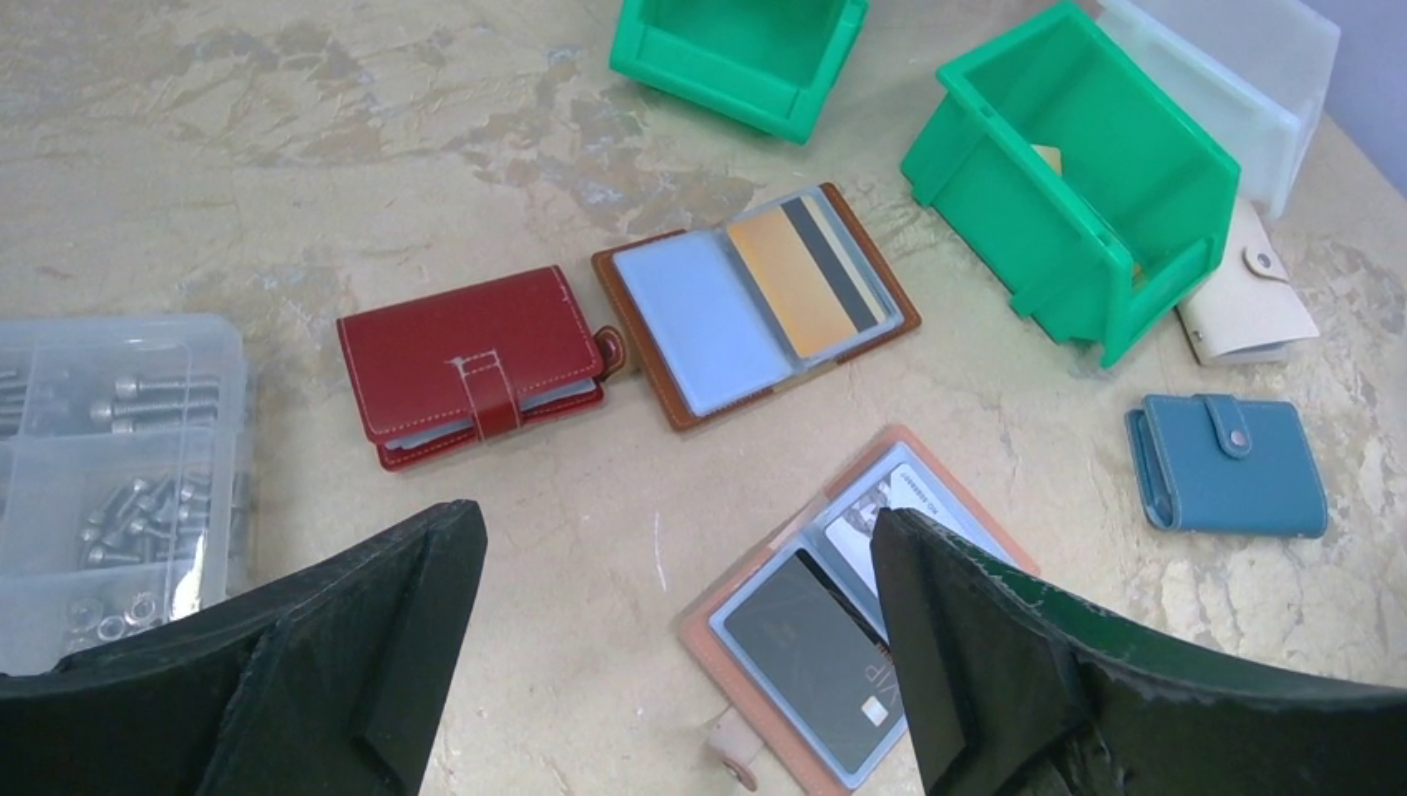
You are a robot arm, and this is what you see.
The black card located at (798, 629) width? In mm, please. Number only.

52

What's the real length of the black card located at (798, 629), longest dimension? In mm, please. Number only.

85

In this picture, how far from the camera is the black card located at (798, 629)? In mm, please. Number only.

322

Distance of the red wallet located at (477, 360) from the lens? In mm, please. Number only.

312

